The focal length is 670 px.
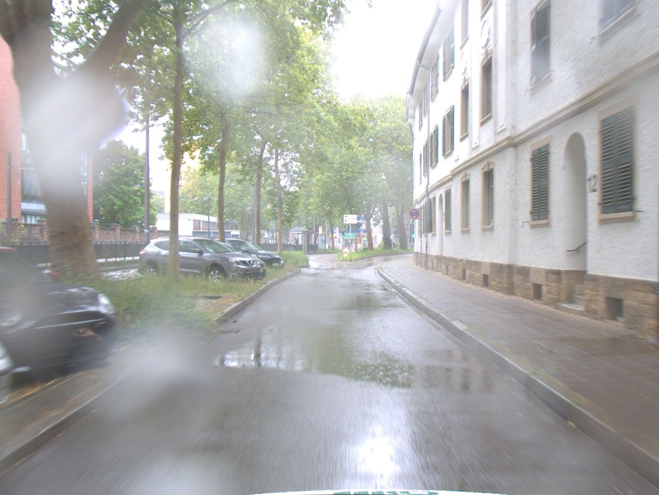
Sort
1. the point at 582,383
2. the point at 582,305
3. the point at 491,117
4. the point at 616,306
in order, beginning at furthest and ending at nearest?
the point at 491,117 → the point at 582,305 → the point at 616,306 → the point at 582,383

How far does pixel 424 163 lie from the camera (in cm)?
3561

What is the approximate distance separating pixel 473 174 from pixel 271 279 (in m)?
8.27

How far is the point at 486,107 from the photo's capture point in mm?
19433

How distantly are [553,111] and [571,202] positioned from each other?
2.02 metres

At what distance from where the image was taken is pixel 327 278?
68.8 metres

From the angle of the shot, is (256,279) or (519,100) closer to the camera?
(519,100)

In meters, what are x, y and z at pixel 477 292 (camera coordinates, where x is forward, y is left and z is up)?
(18.03, -4.05, -1.16)

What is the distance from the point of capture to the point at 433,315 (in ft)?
46.2

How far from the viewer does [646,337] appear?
31.1ft

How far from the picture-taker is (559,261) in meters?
13.5

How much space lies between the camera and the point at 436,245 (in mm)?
30005

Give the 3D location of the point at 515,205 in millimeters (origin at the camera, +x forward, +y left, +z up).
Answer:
(16576, -4665, 1013)

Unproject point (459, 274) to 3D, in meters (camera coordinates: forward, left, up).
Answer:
(23.22, -4.57, -0.89)

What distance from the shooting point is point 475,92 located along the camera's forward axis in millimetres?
20796

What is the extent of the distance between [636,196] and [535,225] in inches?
202

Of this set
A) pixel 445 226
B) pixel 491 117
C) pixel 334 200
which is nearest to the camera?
pixel 491 117

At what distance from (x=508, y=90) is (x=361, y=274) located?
172 feet

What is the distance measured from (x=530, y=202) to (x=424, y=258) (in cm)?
2015

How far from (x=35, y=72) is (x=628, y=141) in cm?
971

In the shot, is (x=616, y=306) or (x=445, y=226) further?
(x=445, y=226)

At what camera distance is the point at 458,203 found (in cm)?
2371

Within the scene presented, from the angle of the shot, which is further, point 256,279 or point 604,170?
point 256,279
